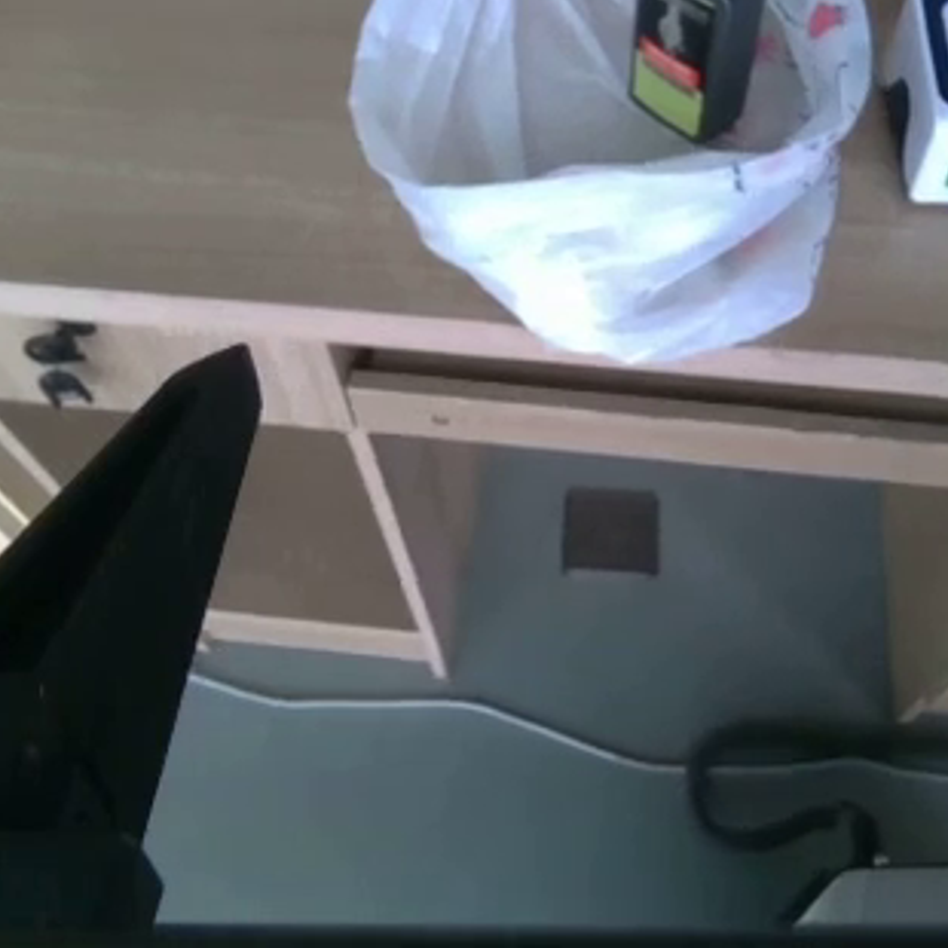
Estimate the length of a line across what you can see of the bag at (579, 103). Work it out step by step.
Actual size ≈ 24.8 cm
Edge pixels: (353, 103), (860, 103)
Size in the image = 860 - 353 = 507 px
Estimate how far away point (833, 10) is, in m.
0.484
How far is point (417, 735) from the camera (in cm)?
107.2
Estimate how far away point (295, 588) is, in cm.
103.2
